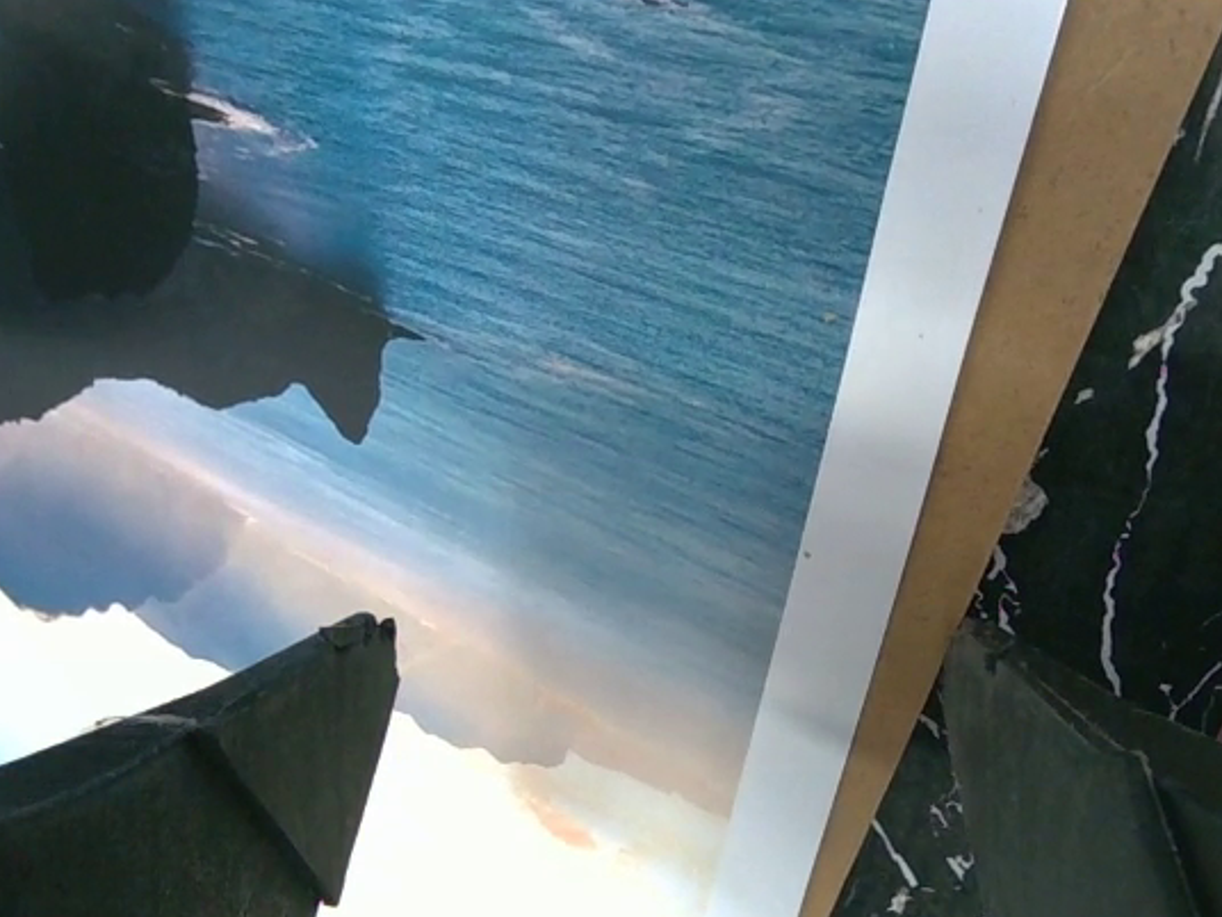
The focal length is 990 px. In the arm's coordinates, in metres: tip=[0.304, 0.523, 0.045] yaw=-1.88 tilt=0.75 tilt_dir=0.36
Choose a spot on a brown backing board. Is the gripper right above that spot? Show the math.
Brown backing board: pixel (1143, 21)
Going straight down, the gripper lands at: (726, 596)
Error right in the picture: about 0.055 m
Error up in the picture: about 0.084 m
Picture right, in the arm's axes = (cos(yaw), sin(yaw)) = (cos(-1.88), sin(-1.88)) = (-0.304, -0.953)
Picture up, in the arm's axes = (-sin(yaw), cos(yaw)) = (0.953, -0.304)
Move = error right * picture right + error up * picture up = 0.055 * (-0.304, -0.953) + 0.084 * (0.953, -0.304) = (0.063, -0.078) m
Goal = tip + move = (0.304, 0.523) + (0.063, -0.078) = (0.367, 0.445) m
Length of the move = sqrt(0.063^2 + (-0.078)^2) = 0.100 m
Lined up (within 0.02 m)? 0.100 >= 0.02, so no
